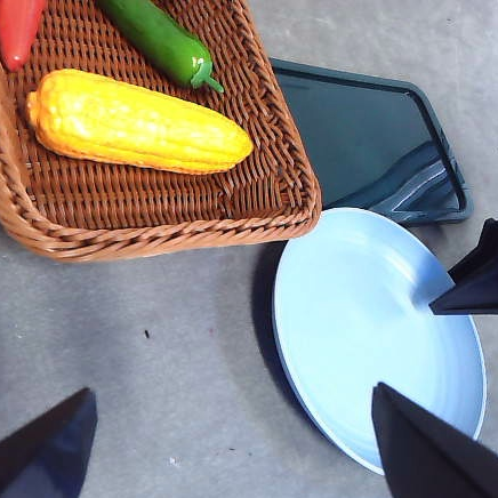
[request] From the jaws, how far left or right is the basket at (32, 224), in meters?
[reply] 0.091 meters to the left.
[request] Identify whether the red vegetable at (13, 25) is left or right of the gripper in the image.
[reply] Left for the red vegetable at (13, 25).
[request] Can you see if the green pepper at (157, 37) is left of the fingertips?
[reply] Yes.
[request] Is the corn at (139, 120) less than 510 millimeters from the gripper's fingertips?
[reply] Yes.
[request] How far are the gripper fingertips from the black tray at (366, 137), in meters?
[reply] 0.423 meters.
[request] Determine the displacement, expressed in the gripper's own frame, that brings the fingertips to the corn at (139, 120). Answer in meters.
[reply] Measured from the fingertips in the gripper frame, the corn at (139, 120) lies 0.055 meters to the left, 0.050 meters up and 0.201 meters forward.
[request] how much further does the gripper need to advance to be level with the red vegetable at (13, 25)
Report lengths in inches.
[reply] I'd say 8.9 inches.
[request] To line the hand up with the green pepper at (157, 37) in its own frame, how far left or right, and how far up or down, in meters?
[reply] Go 0.054 meters to the left and 0.098 meters up.
